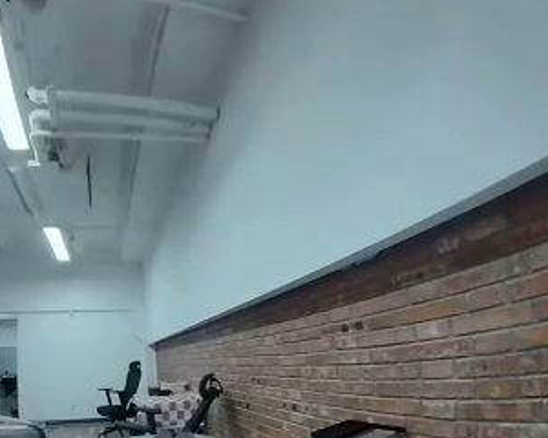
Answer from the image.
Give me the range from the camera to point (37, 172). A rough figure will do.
7 feet.
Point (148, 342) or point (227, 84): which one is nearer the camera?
Point (227, 84).
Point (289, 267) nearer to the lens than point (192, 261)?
Yes.
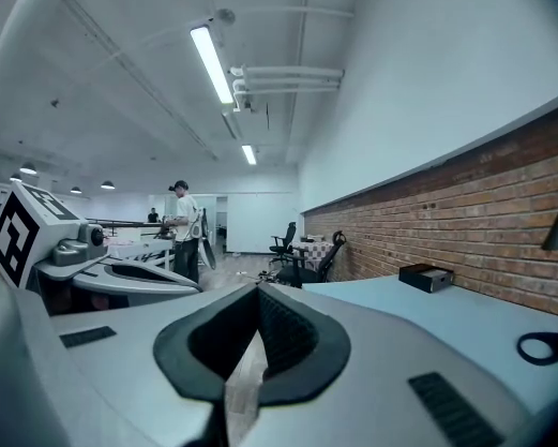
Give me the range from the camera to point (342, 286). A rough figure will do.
3 feet.
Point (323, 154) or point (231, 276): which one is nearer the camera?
Point (323, 154).
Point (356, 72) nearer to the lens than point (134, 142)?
Yes.
